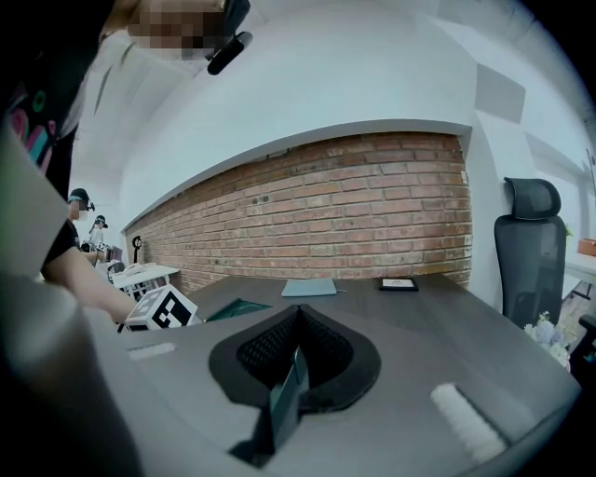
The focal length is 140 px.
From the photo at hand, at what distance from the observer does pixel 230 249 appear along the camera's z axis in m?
0.833

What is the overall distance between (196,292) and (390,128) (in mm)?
1184

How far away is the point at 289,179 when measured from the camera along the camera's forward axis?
0.677 meters

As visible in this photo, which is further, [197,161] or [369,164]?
[197,161]

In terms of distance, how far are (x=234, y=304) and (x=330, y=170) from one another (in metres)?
0.647

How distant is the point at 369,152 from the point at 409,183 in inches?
8.90

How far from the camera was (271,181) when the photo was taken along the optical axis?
2.321ft

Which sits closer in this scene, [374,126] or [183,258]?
[374,126]

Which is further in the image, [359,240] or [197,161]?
[197,161]

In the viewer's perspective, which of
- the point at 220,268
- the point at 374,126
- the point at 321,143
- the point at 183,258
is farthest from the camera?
the point at 183,258

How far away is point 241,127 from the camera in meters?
0.588

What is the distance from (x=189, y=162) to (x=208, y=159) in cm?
22.2

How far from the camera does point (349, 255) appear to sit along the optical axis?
2.022ft

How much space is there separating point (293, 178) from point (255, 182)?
22.8 centimetres

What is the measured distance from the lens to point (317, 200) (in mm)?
643

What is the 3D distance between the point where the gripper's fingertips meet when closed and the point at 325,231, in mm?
556

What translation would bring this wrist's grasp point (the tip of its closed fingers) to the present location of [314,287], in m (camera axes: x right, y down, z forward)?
(0.069, 0.168, 0.466)

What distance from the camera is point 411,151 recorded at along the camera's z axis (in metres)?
0.482

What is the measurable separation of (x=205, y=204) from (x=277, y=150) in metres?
0.651

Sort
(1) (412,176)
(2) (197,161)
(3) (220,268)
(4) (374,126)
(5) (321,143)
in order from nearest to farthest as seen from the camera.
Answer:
(4) (374,126) → (1) (412,176) → (5) (321,143) → (2) (197,161) → (3) (220,268)

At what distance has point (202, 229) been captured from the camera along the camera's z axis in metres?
0.911

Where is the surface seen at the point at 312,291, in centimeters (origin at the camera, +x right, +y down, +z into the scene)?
(5.2, 22.5, 54.1)

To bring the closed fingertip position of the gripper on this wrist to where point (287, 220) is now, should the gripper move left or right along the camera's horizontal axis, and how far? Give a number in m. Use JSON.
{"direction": "left", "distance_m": 0.055}

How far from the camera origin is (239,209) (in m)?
0.785

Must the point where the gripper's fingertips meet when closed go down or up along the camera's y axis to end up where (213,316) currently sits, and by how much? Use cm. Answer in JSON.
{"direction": "down", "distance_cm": 14.4}

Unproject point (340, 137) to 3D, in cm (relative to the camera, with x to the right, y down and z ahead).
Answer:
(19.4, -46.7, 57.6)

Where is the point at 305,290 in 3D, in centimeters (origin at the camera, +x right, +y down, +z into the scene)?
(2.6, 22.7, 55.6)
